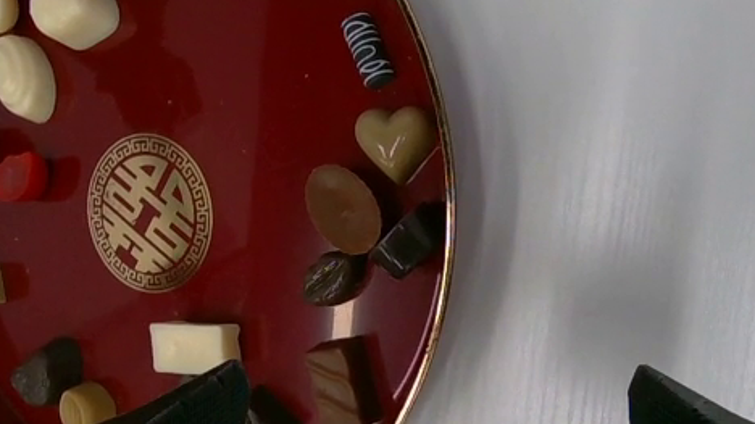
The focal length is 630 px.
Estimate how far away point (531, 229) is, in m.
0.23
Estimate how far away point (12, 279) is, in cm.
31.2
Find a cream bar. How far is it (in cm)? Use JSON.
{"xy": [194, 349], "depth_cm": 26.0}
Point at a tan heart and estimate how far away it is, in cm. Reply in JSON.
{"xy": [397, 139], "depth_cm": 22.5}
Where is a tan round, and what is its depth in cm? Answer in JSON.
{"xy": [87, 407], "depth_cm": 29.1}
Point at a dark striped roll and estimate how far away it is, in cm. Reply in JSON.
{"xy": [367, 47], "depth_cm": 22.6}
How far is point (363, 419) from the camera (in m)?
0.24
